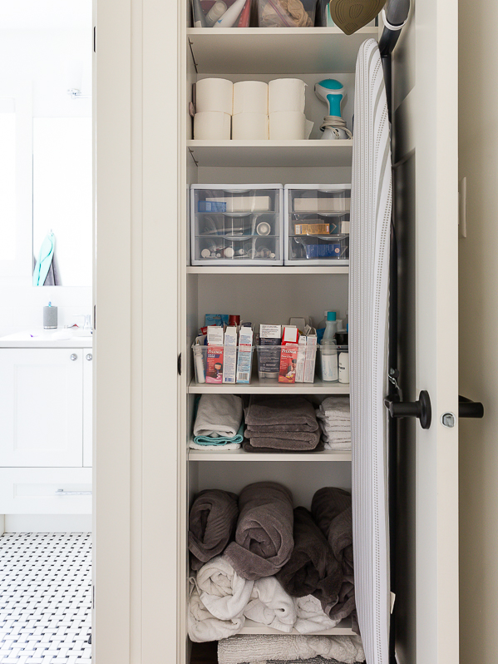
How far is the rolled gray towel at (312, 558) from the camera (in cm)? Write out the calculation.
Edge pixels: (311, 514), (288, 593)
Physical span ≈ 24.6 cm
Apparent span = sqrt((311 - 288)^2 + (593 - 514)^2) = 82 px
Focal length ≈ 510 px
Distance = focal length * physical span / apparent span = 510 * 24.6 / 82 = 153.0 cm
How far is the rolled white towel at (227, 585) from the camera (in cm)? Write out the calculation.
Edge pixels: (199, 570), (244, 607)
Physical span ≈ 17.3 cm
Apparent span = sqrt((244 - 199)^2 + (607 - 570)^2) = 58 px
Distance = focal length * physical span / apparent span = 510 * 17.3 / 58 = 152.1 cm
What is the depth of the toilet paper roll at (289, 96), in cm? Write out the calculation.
Edge pixels: (268, 95), (305, 95)
Physical span ≈ 10.6 cm
Apparent span = 305 - 268 = 37 px
Distance = focal length * physical span / apparent span = 510 * 10.6 / 37 = 146.1 cm
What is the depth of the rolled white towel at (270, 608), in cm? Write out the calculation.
Edge pixels: (248, 600), (296, 618)
Physical span ≈ 15.0 cm
Apparent span = sqrt((296 - 248)^2 + (618 - 600)^2) = 51 px
Distance = focal length * physical span / apparent span = 510 * 15.0 / 51 = 150.0 cm
